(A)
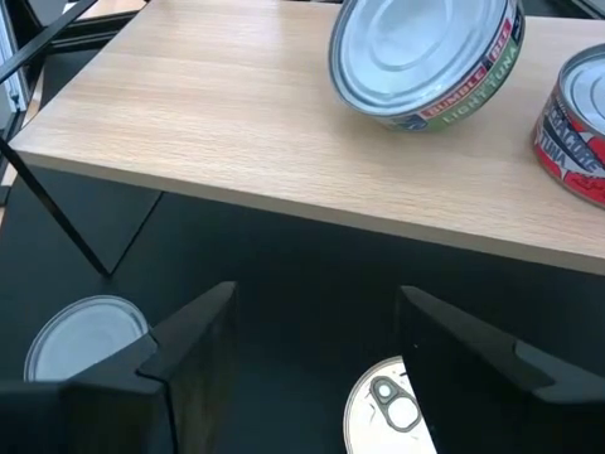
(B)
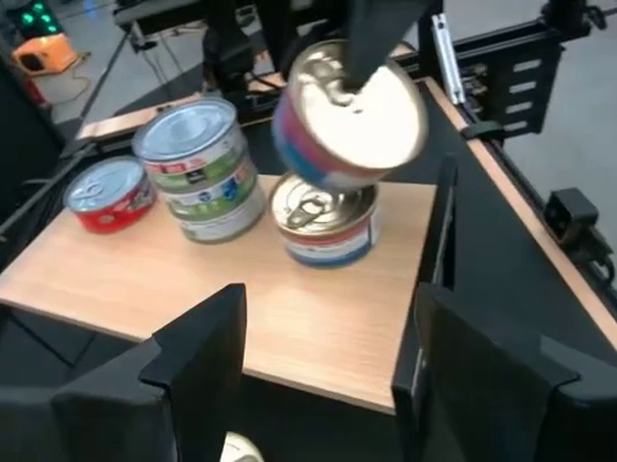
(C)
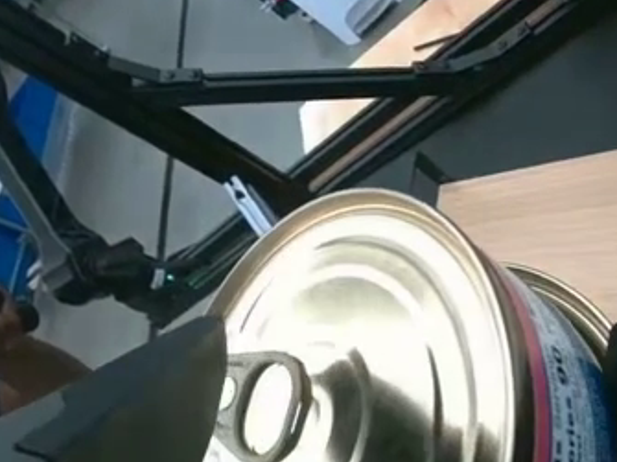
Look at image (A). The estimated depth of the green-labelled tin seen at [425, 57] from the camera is 19 centimeters.
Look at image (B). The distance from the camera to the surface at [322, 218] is 31 centimeters.
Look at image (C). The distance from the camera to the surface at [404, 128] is 58 centimeters.
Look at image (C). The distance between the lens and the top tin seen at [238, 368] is 11 centimeters.
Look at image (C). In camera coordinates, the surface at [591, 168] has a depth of 26 centimeters.
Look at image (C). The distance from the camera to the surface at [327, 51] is 239 centimeters.
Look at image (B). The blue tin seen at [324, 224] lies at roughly 30 centimeters from the camera.
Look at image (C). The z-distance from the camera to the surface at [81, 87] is 51 centimeters.
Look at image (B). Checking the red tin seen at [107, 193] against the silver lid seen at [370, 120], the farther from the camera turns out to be the red tin.
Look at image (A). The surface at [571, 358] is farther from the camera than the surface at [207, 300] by 20 centimeters.
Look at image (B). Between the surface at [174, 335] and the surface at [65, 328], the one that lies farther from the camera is the surface at [65, 328].
